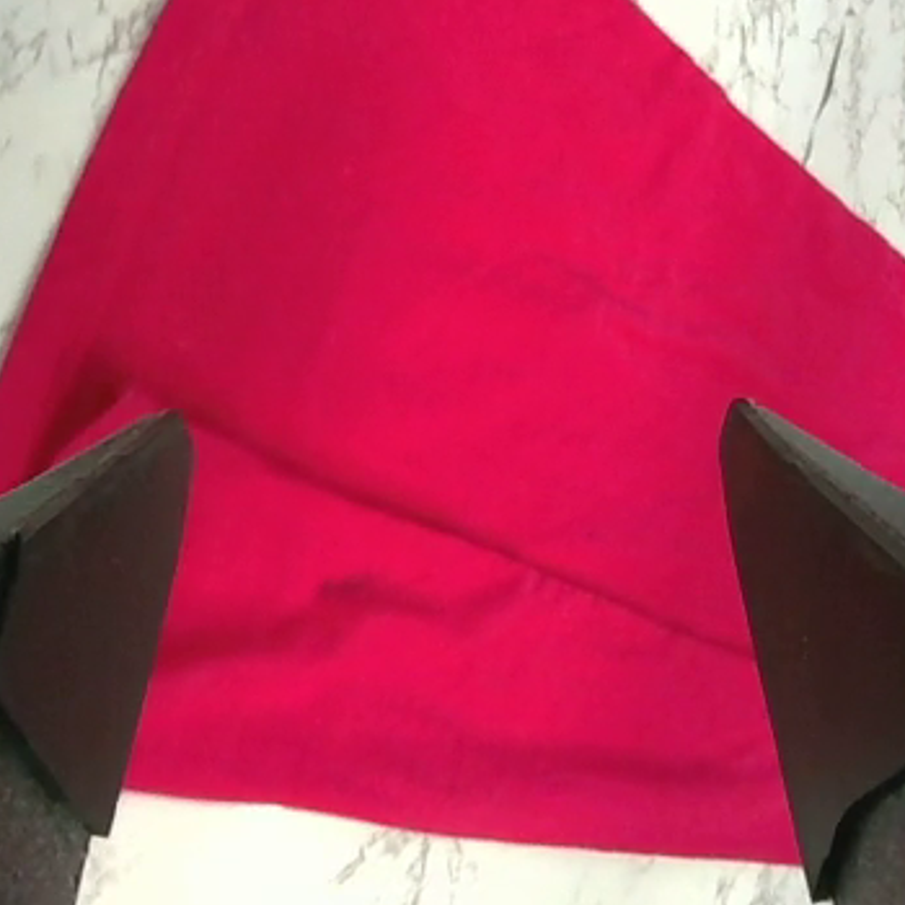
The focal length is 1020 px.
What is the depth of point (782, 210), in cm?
48.1
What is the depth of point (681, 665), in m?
0.46
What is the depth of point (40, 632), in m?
0.10
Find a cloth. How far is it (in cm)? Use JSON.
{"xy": [456, 259], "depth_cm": 36.3}
